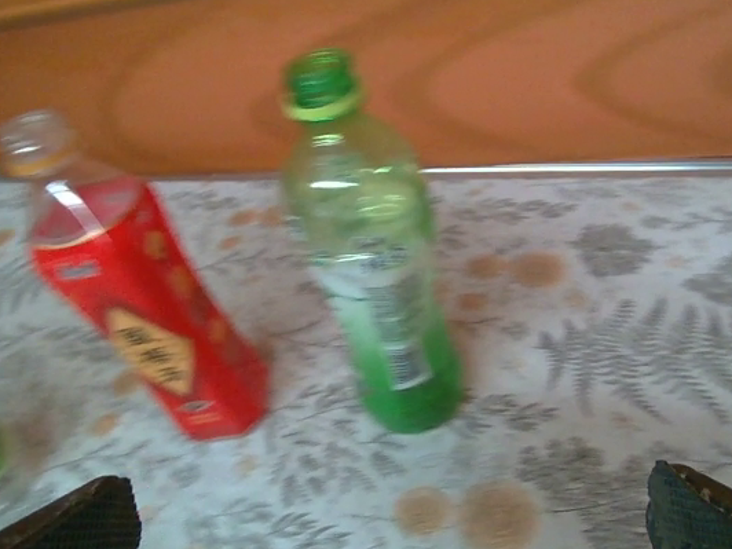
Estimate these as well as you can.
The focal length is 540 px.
(1) From the camera's view, does putting your hand on the left side of the red bottle at <145, 326> and pushing move the red bottle at <145, 326> toward the green bottle at <372, 285>?
Solution: yes
(2) If the red bottle at <145, 326> got shoved toward the green bottle at <372, 285>, would it move to the right from the camera's view?
Solution: yes
